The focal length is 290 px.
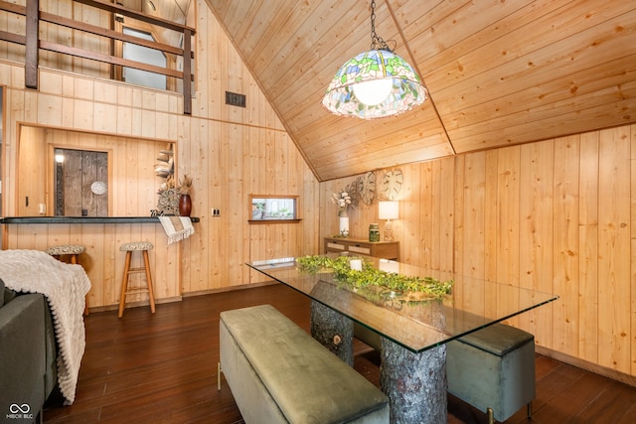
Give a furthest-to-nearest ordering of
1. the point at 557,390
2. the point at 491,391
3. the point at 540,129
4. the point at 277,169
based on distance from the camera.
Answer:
the point at 277,169, the point at 540,129, the point at 557,390, the point at 491,391

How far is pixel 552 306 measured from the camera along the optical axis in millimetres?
2494

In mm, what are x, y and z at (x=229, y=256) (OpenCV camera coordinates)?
(-1360, 684, 4508)

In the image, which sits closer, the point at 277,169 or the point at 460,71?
the point at 460,71

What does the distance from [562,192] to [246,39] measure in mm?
4208

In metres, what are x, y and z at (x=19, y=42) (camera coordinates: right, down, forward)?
(-3.26, -1.85, 3.21)

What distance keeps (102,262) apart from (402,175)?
386 centimetres

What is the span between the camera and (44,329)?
148 cm

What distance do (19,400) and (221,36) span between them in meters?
4.72

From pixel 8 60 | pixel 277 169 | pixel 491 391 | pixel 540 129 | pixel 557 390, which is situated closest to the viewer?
pixel 491 391

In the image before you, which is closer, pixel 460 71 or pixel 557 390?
pixel 557 390

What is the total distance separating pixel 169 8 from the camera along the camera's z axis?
5.34 m

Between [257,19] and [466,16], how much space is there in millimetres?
2689

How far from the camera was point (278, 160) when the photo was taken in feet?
16.3

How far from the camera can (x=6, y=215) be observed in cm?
314

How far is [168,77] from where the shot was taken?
537 centimetres

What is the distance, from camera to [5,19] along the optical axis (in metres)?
3.50

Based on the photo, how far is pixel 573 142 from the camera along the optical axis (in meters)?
2.36

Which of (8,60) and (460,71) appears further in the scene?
(8,60)

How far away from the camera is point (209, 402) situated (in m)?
1.86

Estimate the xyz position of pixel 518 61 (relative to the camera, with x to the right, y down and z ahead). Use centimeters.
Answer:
(148, -111, 217)

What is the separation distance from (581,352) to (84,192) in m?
6.49

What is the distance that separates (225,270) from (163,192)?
1423 mm
